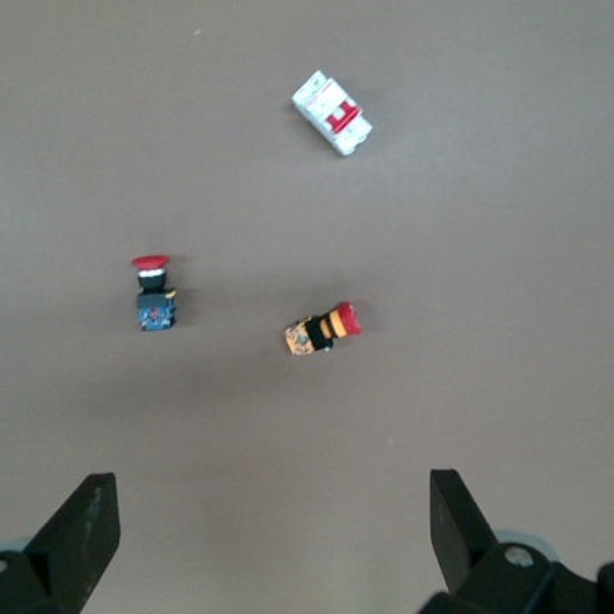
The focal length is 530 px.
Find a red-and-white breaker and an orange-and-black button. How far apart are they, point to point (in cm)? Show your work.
Red-and-white breaker: pixel (332, 110), depth: about 49.2 cm
Orange-and-black button: pixel (324, 332), depth: about 56.4 cm
Offset across the image: about 21.2 cm
Depth offset = 56.4 - 49.2 = 7.2 cm
Straight-line distance = sqrt(offset across the image^2 + depth offset^2) = sqrt(21.2^2 + 7.2^2) = 22.4 cm
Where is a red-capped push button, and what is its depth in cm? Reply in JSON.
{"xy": [154, 295], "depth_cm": 55.9}
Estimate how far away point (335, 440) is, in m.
0.61
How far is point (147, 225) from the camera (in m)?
0.58
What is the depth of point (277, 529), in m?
0.63
